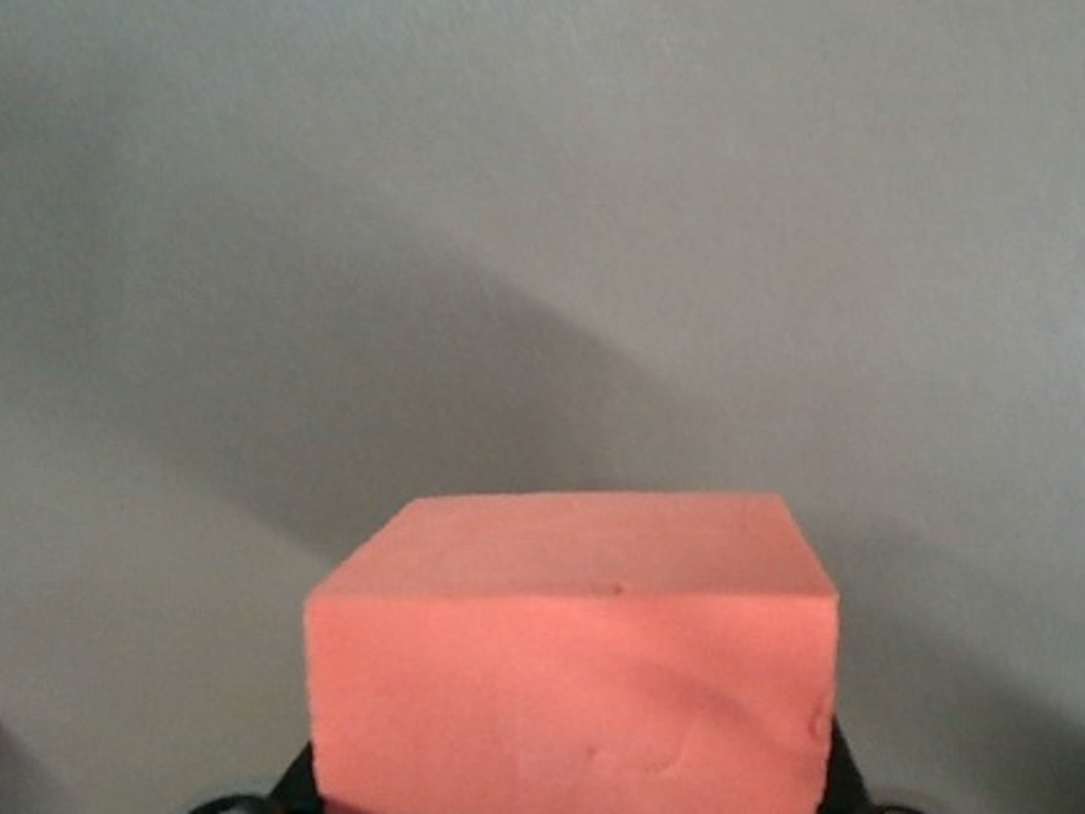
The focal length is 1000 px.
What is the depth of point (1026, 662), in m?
0.240
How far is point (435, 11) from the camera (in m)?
0.226
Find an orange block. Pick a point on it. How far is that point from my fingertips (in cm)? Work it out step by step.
Where the fingertips would meet: at (588, 756), depth ≈ 16.4 cm
Orange block: at (572, 691), depth ≈ 11.4 cm
Ahead = object depth - fingertip depth = 11.4 - 16.4 = -5.0 cm
Right of the fingertips ≈ 0.1 cm
Down from the fingertips ≈ -2.7 cm
Straight-line distance = √(ahead² + right² + down²) = √((-5.0)² + 0.1² + (-2.7)²) = 5.7 cm
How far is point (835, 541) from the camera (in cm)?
23.9
